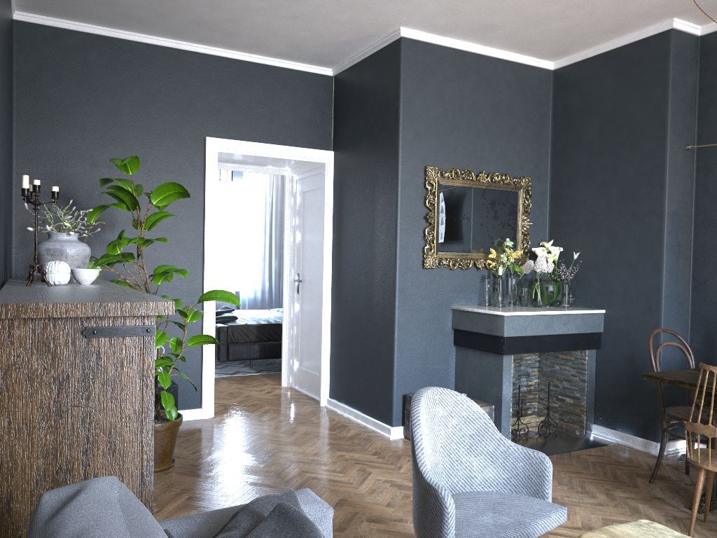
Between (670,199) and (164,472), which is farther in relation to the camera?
(670,199)

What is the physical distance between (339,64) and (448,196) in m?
1.61

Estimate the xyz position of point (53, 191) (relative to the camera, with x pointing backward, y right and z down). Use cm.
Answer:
(-249, -122, -35)

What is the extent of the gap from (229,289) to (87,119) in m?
5.29

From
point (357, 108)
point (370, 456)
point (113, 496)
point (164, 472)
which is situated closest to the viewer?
point (113, 496)

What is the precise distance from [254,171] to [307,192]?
578 mm

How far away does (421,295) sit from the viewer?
468 centimetres

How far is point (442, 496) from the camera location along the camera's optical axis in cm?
196

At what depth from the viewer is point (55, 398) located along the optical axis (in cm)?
166

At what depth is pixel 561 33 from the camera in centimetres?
454

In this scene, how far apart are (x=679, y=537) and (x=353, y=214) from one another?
3.78 meters

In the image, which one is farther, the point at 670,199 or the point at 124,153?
the point at 124,153

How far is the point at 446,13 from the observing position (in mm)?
4229

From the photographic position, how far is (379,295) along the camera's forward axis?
4780 millimetres

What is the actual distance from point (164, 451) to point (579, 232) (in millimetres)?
3483

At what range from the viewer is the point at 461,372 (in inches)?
188

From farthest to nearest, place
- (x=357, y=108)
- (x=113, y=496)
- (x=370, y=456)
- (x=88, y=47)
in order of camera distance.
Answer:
1. (x=357, y=108)
2. (x=88, y=47)
3. (x=370, y=456)
4. (x=113, y=496)

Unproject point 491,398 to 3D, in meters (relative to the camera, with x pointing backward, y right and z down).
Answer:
(-4.47, 0.96, 0.86)

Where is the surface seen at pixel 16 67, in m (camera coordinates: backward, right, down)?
(-4.37, -2.41, -1.49)

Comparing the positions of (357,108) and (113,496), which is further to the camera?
(357,108)

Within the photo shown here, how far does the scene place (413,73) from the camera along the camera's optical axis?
4.59 metres

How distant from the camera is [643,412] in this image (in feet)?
14.6

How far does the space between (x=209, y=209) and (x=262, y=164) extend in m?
1.19
